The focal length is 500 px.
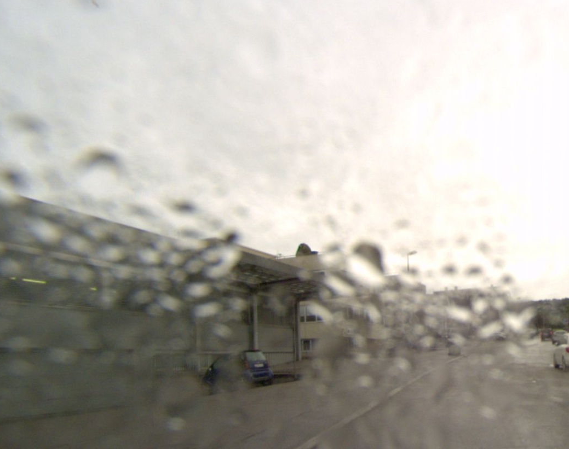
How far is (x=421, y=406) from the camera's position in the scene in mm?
10957

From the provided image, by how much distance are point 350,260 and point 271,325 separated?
60.8 feet

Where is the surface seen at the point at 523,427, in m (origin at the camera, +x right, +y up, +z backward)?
(3.88, -3.29, -7.23)

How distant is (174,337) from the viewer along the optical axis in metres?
26.4

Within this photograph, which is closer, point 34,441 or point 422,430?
point 422,430

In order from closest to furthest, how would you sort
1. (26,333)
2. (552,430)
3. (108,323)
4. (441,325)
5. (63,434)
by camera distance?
(552,430)
(63,434)
(26,333)
(108,323)
(441,325)

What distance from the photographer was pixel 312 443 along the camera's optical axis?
7.69m

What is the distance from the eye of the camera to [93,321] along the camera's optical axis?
23.3 m

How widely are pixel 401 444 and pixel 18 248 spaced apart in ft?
59.4

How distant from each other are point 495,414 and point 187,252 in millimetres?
18322

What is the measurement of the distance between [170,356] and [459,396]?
15865 mm

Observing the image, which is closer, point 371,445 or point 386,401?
point 371,445

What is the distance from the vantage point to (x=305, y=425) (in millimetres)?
9199

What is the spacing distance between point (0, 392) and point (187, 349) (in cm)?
804

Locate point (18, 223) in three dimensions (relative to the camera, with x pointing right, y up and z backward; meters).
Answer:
(-8.69, -0.31, -21.96)

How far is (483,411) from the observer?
925cm

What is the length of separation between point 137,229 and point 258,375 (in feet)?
31.5

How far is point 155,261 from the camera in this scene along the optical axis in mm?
26018

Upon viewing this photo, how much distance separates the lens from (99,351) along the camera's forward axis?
920 inches

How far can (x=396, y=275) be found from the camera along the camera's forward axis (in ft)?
200

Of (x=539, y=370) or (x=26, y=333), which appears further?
(x=26, y=333)

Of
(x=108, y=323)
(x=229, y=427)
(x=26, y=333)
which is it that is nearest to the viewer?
(x=229, y=427)

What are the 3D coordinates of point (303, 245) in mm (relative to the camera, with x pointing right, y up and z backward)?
(2239, -1990, -51671)
